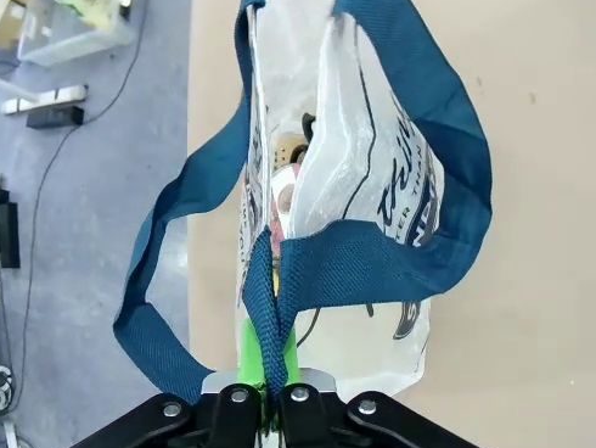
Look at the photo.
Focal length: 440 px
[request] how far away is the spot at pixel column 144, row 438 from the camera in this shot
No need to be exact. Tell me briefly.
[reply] The z-distance from the camera to the spot at pixel column 144, row 438 is 87mm.
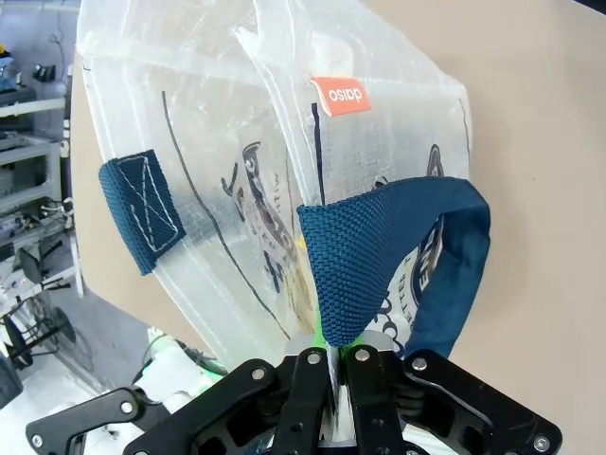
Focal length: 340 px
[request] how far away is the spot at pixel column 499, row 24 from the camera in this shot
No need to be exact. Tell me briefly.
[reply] The z-distance from the camera to the spot at pixel column 499, row 24 is 265mm.
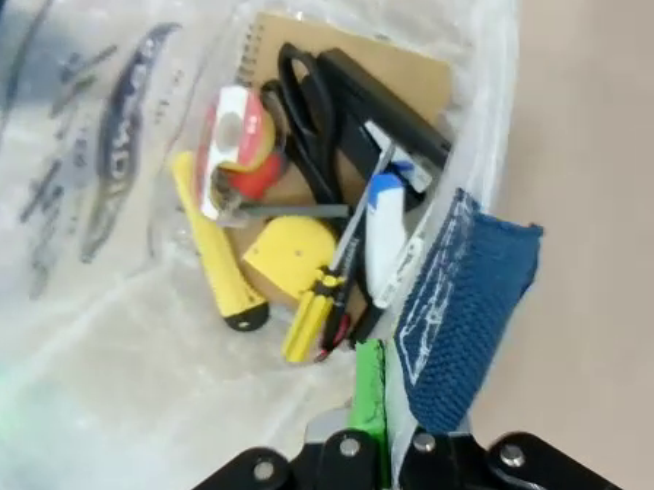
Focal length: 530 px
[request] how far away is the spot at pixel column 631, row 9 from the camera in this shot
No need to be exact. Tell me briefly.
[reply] The z-distance from the camera to the spot at pixel column 631, row 9 is 337mm.
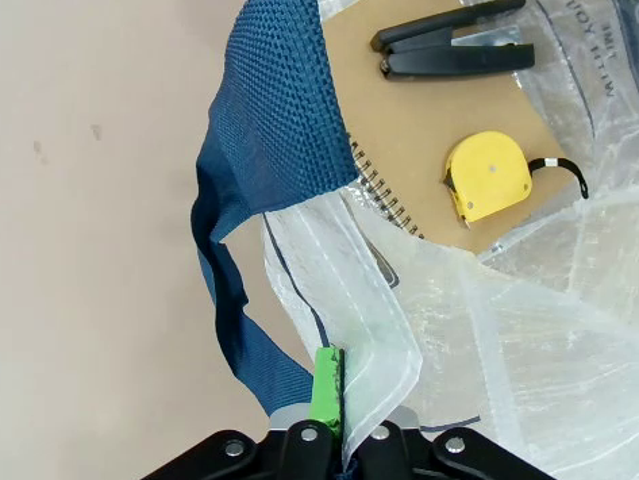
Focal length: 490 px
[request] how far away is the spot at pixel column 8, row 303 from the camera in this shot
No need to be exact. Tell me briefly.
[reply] The z-distance from the camera to the spot at pixel column 8, row 303 is 368mm.
